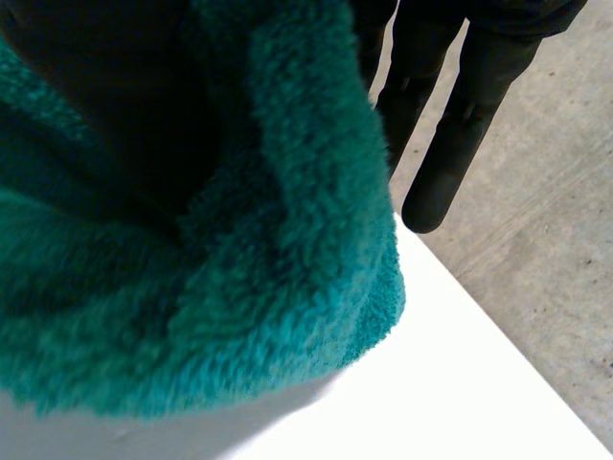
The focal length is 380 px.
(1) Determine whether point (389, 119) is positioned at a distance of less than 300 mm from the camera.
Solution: Yes.
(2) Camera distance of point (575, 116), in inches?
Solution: Around 21.5 in.
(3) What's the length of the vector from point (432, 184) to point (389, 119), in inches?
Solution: Around 1.1 in.
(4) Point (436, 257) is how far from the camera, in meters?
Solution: Around 0.636 m.
